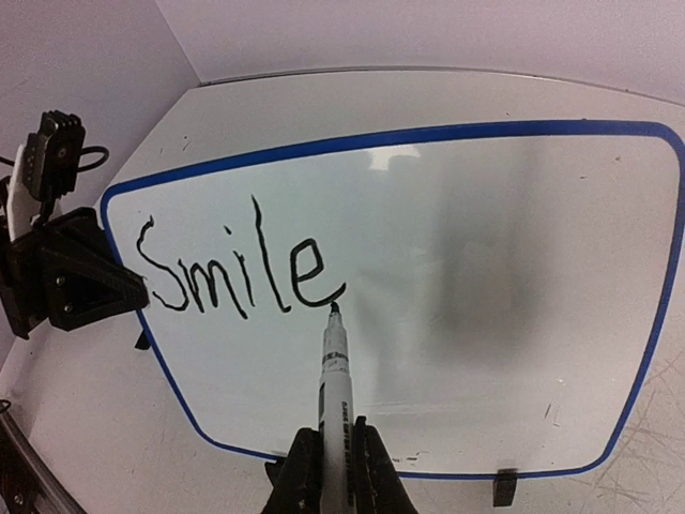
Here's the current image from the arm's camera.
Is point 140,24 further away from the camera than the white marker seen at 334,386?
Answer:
yes
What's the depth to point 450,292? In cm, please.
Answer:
15.3 cm
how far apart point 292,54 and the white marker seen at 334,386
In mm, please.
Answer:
660 mm
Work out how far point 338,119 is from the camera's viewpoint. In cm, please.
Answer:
48.0 cm
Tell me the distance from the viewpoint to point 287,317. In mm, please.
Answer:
182 mm
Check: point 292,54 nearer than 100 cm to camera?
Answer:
yes
